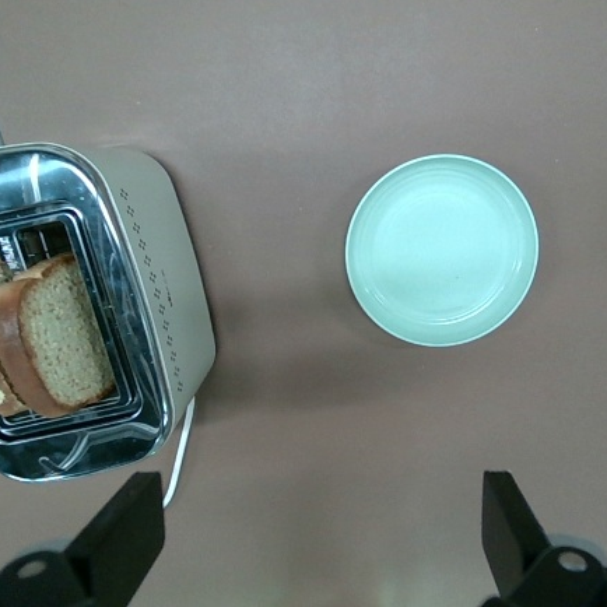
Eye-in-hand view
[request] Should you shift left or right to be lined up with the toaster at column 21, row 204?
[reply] left
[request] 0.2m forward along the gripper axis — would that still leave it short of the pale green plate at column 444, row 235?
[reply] yes
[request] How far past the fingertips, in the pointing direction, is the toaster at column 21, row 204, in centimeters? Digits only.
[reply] 21.3
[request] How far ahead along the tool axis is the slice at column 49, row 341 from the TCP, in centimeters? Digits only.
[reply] 20.1
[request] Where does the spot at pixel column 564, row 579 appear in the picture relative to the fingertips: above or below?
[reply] below
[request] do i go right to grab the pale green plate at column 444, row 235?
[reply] yes
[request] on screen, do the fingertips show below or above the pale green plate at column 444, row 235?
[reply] below
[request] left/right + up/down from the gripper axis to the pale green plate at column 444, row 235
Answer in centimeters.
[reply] right: 9.8, up: 7.0
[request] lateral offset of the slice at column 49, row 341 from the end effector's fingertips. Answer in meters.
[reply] left: 0.200
